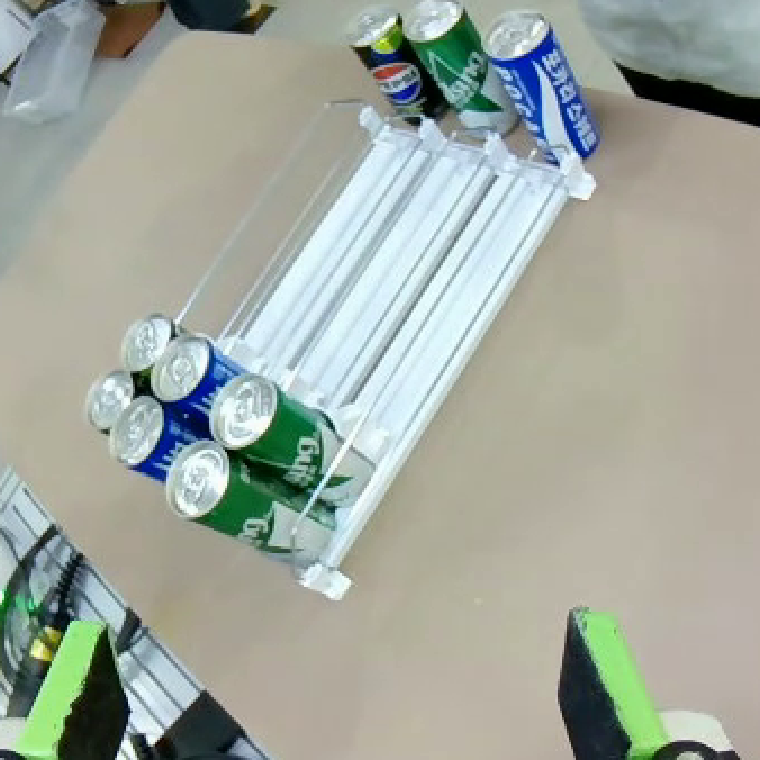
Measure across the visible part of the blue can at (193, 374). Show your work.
Physical size ≈ 4.9 cm
Edges: (170, 405), (214, 348)
Apparent size = √((214 − 170)² + (405 − 348)²) = 72 px
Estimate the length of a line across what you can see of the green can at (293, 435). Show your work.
Physical size ≈ 4.8 cm
Edges: (270, 473), (310, 410)
Apparent size = √((310 − 270)² + (473 − 410)²) = 75 px
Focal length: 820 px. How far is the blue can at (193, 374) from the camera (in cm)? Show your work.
Depth = focal length × physical size ÷ apparent size = 820 × 4.9 ÷ 72 = 55.8 cm
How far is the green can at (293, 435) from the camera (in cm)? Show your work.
Depth = focal length × physical size ÷ apparent size = 820 × 4.8 ÷ 75 = 52.5 cm
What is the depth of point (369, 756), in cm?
52.0
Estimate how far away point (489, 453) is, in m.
0.575
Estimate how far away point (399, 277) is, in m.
0.674
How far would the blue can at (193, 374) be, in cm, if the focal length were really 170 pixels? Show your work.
Depth = focal length × physical size ÷ apparent size = 170 × 4.9 ÷ 72 = 11.6 cm
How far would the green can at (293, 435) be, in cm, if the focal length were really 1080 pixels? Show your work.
Depth = focal length × physical size ÷ apparent size = 1080 × 4.8 ÷ 75 = 69.1 cm
